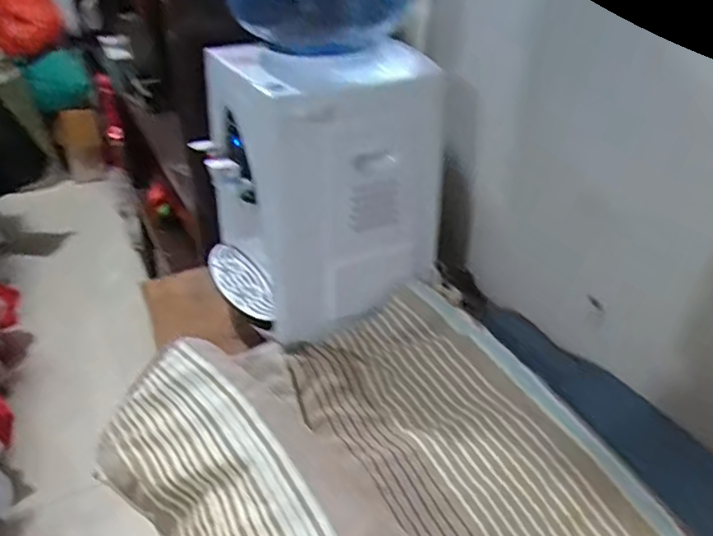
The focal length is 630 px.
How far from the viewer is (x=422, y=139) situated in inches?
36.77

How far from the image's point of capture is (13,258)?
2.631 meters

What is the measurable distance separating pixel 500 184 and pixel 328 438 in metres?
0.524

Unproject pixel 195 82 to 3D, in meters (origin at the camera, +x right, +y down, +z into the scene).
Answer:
(-0.287, -0.331, 1.128)

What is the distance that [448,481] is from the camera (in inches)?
28.95

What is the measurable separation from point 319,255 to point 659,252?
0.518m

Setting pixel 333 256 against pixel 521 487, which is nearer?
pixel 521 487

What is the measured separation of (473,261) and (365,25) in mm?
441

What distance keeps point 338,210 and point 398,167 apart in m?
0.116

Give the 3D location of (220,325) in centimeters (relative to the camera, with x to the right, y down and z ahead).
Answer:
(-27.3, 11.5, 126.7)

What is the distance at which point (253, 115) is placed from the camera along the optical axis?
842 millimetres

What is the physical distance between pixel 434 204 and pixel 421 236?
55 millimetres

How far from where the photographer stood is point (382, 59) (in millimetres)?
992

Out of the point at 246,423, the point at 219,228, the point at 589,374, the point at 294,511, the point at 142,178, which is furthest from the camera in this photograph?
the point at 142,178

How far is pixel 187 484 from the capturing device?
70.2cm

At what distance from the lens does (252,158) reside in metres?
0.885

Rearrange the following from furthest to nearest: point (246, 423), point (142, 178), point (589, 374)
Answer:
point (142, 178) > point (589, 374) > point (246, 423)

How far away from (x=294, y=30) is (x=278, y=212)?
0.267 m

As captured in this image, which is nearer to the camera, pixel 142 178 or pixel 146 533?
pixel 146 533

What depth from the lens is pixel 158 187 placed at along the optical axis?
1988 millimetres

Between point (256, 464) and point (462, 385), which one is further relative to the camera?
point (462, 385)

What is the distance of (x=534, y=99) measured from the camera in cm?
100.4

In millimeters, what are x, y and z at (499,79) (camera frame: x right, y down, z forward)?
(232, -305, 1022)
